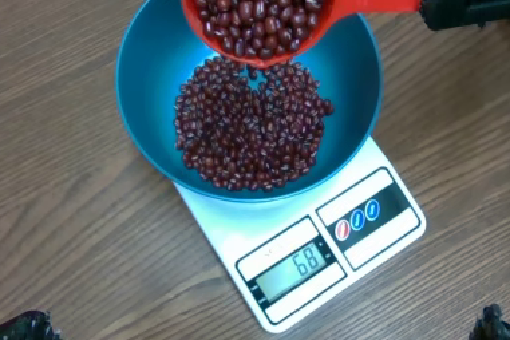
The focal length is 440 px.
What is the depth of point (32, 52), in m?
0.382
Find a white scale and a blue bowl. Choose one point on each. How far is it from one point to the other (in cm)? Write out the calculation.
White scale: pixel (300, 244), depth ≈ 32.9 cm
Blue bowl: pixel (163, 50), depth ≈ 31.1 cm
Gap across the image ≈ 17.3 cm
Depth gap = 32.9 - 31.1 = 1.8 cm
Distance = √(gap across the image² + depth gap²) = √(17.3² + 1.8²) = 17.4 cm
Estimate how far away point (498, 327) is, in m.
0.086
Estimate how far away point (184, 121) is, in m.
0.321
